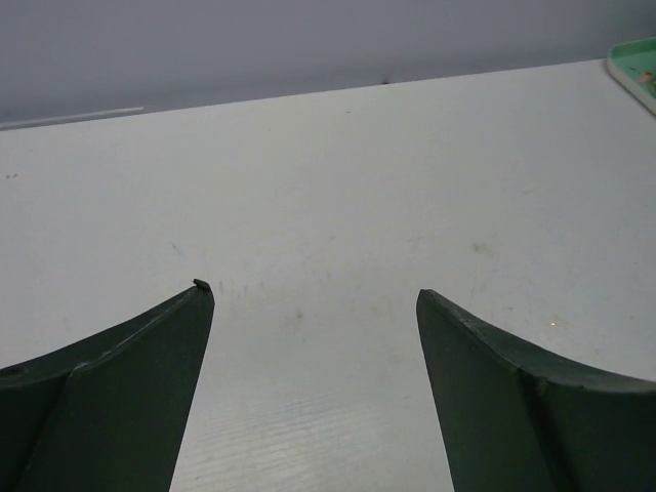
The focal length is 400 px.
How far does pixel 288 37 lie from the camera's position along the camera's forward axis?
454 mm

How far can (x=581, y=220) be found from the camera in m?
0.431

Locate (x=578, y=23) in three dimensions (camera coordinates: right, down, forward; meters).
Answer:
(0.349, -0.314, 0.550)

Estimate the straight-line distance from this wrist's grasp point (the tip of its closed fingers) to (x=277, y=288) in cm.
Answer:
21.6

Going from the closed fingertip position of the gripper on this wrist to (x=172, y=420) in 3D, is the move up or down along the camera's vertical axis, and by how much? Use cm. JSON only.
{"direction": "down", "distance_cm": 3.1}

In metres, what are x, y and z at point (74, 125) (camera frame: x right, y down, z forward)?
(-0.279, -0.139, 0.443)

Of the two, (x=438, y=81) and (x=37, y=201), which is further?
(x=438, y=81)

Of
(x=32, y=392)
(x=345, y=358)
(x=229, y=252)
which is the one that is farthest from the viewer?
(x=229, y=252)

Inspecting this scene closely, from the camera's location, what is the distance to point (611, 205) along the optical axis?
0.446 m

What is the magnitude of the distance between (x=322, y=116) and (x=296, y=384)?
313 mm

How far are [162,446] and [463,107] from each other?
20.44 inches

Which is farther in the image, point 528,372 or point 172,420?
point 172,420

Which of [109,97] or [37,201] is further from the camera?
[109,97]

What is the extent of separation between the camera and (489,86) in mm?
540

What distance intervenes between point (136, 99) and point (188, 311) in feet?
1.414

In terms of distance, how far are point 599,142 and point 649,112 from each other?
0.383ft

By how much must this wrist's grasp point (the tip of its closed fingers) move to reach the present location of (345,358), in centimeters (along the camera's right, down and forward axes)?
(2.2, 7.2, 18.4)

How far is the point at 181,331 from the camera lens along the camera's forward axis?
0.395ft

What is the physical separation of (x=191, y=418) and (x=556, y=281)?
350 mm

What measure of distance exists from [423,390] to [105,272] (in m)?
0.292

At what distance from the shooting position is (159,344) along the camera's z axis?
0.345ft

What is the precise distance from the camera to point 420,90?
1.714 ft

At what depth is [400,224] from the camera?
1.340 ft

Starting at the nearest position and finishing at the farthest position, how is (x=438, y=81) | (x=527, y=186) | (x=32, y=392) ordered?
(x=32, y=392)
(x=527, y=186)
(x=438, y=81)

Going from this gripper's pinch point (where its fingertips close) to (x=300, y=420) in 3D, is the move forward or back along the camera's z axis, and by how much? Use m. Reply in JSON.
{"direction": "forward", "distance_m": 0.156}

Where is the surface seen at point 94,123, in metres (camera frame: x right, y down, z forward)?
(-0.258, -0.142, 0.446)

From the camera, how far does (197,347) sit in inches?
5.29
